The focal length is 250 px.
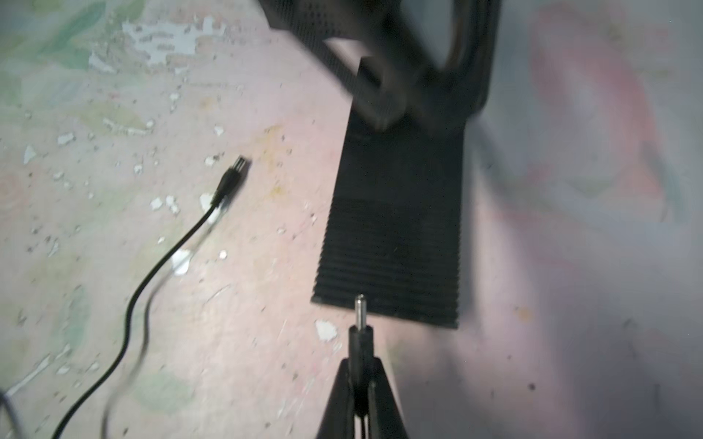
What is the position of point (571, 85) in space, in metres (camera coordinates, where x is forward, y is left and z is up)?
(0.179, -0.155, 0.097)

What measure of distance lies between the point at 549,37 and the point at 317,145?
0.199m

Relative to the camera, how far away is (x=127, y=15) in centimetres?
21.2

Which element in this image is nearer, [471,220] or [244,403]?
[244,403]

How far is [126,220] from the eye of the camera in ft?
0.510

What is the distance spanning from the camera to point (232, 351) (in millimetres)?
131

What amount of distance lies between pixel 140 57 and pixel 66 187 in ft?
0.359

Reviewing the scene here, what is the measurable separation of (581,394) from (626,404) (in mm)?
21

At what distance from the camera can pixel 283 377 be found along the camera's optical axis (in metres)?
0.127

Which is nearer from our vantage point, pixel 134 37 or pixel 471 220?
pixel 471 220

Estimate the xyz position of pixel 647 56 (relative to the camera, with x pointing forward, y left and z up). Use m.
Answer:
(0.186, -0.217, 0.122)

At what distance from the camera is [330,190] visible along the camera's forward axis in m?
0.158

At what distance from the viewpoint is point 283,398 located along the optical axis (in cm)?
12.4

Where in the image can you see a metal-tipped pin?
(359, 323)

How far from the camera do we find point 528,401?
0.121m

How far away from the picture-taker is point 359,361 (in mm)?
90

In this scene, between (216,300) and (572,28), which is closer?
(216,300)

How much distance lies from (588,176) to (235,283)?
0.226 metres

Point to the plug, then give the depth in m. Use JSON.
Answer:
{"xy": [233, 173], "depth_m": 0.156}
